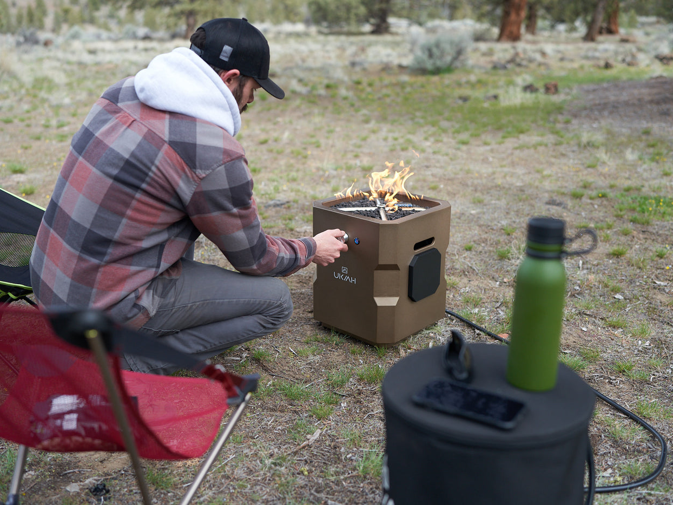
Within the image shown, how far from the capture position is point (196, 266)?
2.50m

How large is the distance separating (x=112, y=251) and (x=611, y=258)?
11.5 feet

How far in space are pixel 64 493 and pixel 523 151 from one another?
6859 millimetres

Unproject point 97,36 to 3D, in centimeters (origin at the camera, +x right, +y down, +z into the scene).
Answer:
(-1240, -1118, 2955)

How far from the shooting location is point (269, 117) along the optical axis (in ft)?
32.5

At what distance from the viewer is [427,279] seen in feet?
9.54

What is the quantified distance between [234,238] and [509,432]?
1.32 metres

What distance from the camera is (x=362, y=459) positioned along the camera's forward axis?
2.19m

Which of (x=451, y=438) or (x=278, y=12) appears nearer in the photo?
(x=451, y=438)

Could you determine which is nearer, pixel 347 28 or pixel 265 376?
pixel 265 376

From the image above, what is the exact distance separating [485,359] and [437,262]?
1.30 m

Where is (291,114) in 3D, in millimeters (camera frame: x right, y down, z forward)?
(-797, -2434, 10082)

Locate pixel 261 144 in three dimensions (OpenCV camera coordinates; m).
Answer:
(-1.05, -1.50, 7.97)

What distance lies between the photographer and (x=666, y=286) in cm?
370

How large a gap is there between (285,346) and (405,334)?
25.3 inches

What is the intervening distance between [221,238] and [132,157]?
18.1 inches

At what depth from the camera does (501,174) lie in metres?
6.53

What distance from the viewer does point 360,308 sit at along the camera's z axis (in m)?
2.90

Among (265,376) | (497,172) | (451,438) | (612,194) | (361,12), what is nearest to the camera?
(451,438)

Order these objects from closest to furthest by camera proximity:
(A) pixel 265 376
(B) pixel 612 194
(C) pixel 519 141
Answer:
(A) pixel 265 376
(B) pixel 612 194
(C) pixel 519 141

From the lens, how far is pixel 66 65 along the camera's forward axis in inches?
660

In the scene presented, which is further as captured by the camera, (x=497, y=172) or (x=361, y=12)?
(x=361, y=12)

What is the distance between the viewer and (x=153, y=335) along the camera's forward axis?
2.39 metres
